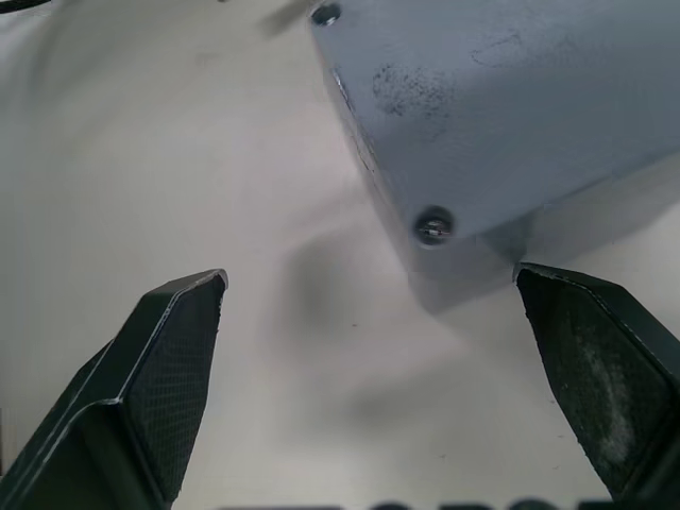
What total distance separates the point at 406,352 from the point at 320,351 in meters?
0.028

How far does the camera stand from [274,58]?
7.34 inches

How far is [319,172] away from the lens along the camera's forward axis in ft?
0.526

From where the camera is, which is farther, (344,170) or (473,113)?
(344,170)

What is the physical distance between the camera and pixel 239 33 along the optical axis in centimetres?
19.7

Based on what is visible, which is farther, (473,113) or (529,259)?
(529,259)

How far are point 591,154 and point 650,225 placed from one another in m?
0.056

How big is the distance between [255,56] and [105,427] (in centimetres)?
17.5

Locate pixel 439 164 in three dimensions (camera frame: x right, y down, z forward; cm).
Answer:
(2.1, -1.9, 8.9)

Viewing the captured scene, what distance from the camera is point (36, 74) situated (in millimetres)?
221

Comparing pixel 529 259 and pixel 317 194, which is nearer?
pixel 529 259

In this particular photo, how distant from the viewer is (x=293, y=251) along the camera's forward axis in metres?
0.151

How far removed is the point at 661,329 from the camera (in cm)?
6.5

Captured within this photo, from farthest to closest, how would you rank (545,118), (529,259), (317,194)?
(317,194) > (529,259) > (545,118)

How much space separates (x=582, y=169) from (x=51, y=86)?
0.828 feet

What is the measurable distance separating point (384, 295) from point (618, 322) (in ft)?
0.260

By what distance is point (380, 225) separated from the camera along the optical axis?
0.485 ft

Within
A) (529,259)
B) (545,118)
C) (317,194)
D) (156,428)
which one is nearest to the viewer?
(156,428)

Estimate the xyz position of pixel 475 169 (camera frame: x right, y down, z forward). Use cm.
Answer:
(2.8, -1.8, 8.7)

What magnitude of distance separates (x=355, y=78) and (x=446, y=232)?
45mm

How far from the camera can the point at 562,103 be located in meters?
0.088

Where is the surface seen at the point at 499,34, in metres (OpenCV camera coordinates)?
(0.036, -0.051, 0.095)

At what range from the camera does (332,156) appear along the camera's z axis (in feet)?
0.530
